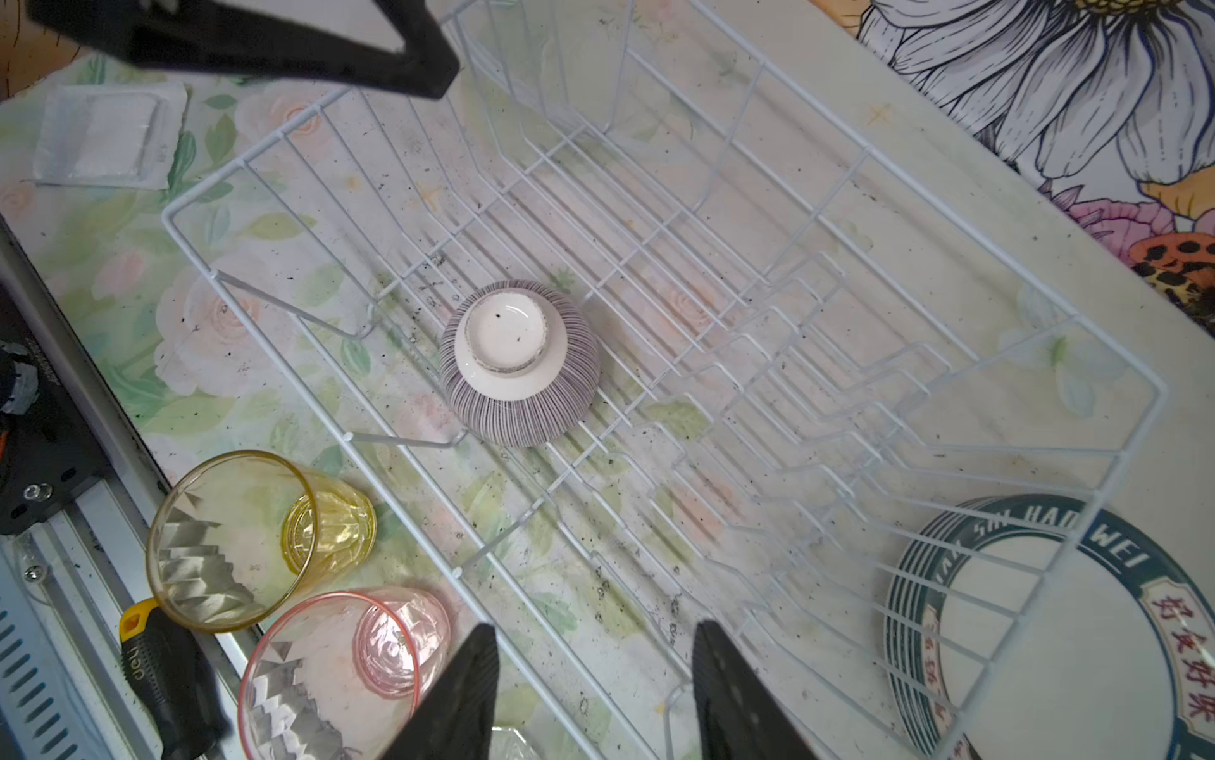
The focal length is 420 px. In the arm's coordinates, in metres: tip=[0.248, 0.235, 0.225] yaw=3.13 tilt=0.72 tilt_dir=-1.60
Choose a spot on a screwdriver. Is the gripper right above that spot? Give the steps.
Screwdriver: at (162, 655)
Where the gripper would land: (586, 559)
Error right in the image ≈ -0.260 m
Error up in the image ≈ -0.048 m
Image right, in the arm's axes = (cos(yaw), sin(yaw)) = (cos(3.13), sin(3.13)) = (-1.000, 0.012)
Image up, in the arm's axes = (-sin(yaw), cos(yaw)) = (-0.012, -1.000)
Move = error right × image right + error up × image up = -0.260 × (-1.000, 0.012) + (-0.048) × (-0.012, -1.000) = (0.261, 0.045) m
Target = tip + move = (0.248, 0.235) + (0.261, 0.045) = (0.509, 0.280) m
Distance to move = √(0.261² + 0.045²) = 0.265 m
Lined up (within 0.02 m)? 0.265 ≥ 0.02, so no
